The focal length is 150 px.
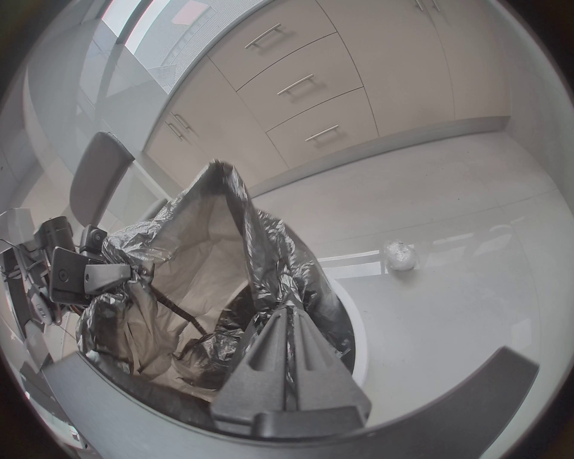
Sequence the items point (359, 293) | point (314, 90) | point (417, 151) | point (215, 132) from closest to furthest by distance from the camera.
point (359, 293) → point (314, 90) → point (417, 151) → point (215, 132)

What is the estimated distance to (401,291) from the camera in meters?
0.307

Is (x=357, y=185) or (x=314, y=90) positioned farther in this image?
(x=357, y=185)

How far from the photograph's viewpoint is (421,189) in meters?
0.423

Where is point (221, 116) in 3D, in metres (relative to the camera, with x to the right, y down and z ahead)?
(-0.304, -0.521, 0.581)

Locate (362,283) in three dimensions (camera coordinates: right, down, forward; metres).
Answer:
(0.203, 0.142, 0.377)

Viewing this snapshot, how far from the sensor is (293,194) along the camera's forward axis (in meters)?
0.829

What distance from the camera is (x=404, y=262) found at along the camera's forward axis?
0.297 m

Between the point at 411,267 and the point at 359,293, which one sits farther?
the point at 359,293

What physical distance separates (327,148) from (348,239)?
0.432 metres

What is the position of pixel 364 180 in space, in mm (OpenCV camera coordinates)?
(330, -211, 602)

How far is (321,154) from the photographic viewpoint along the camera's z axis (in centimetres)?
67.2

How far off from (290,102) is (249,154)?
1.078 ft

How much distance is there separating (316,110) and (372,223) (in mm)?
482

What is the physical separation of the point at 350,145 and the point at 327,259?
509mm

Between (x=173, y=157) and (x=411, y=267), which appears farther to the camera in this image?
(x=173, y=157)

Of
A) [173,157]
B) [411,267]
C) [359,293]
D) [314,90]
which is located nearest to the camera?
[411,267]

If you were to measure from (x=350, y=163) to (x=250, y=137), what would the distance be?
1.679 feet

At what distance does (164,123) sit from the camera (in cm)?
60.4

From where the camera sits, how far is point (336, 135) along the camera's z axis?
1.909 feet

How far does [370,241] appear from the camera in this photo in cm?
43.5

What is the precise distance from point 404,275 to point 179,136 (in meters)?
1.151

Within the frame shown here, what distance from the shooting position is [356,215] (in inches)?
20.40
